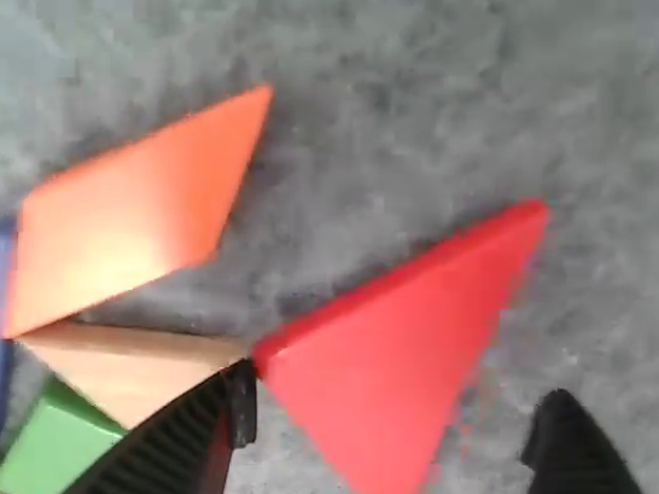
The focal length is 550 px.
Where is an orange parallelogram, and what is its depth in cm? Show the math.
Pixel: (138, 214)
Edge pixels: (111, 151), (165, 274)
Size in the image = √((165 - 111)² + (274 - 151)²) = 134 px
True size ≈ 2.5 cm
Distance from the camera = focal length · true size / size in the image = 550 · 2.5 / 134 = 10.3 cm
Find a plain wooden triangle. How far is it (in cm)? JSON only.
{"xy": [130, 371], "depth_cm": 12.4}
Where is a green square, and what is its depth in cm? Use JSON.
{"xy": [65, 434], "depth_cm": 13.4}
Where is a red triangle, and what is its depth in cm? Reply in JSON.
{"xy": [368, 371], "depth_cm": 12.0}
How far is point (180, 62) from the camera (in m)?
0.10
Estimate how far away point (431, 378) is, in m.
0.12
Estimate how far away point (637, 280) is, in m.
0.12
